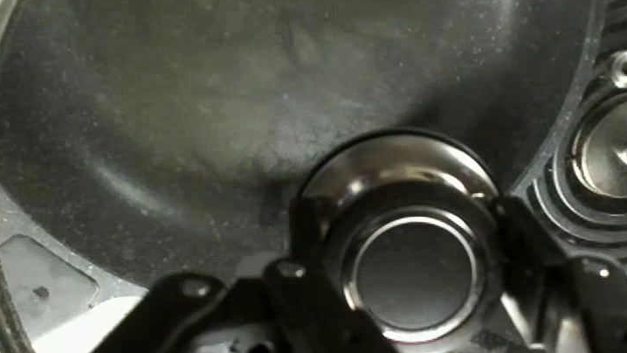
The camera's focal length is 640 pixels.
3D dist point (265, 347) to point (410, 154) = 0.08 metres.
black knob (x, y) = (416, 273)
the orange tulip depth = No orange tulip in view.
